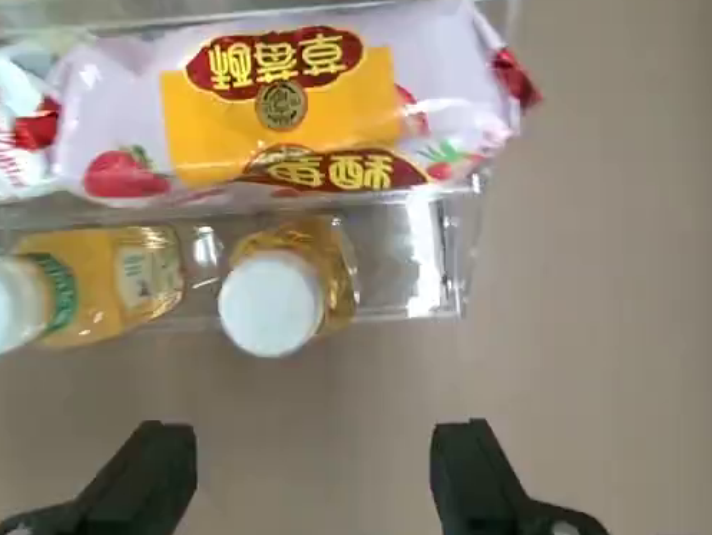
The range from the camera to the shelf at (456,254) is 369 mm.
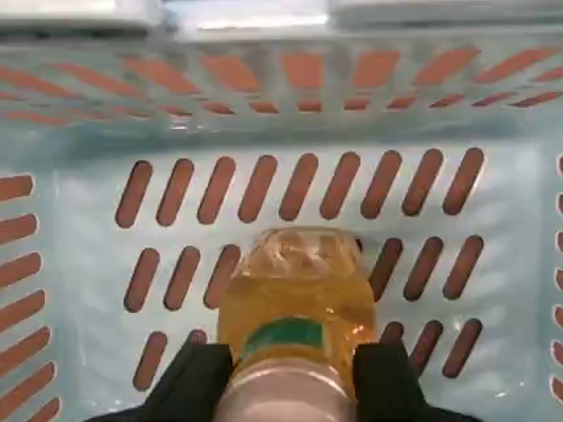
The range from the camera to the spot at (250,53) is 114 mm.
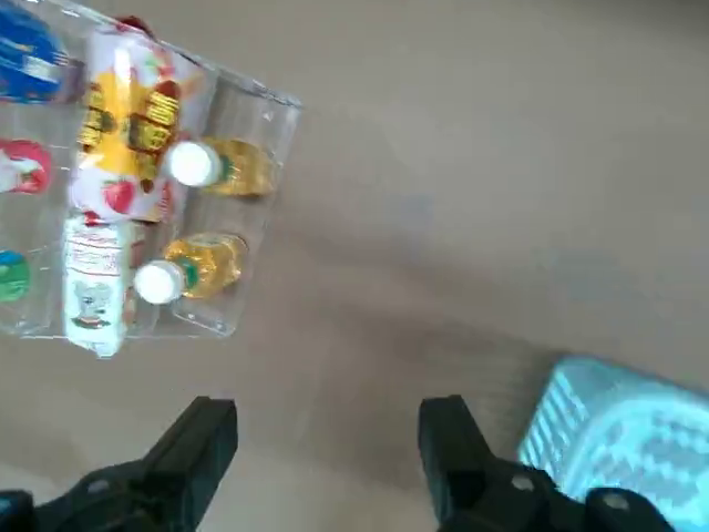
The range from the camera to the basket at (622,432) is 365 mm.
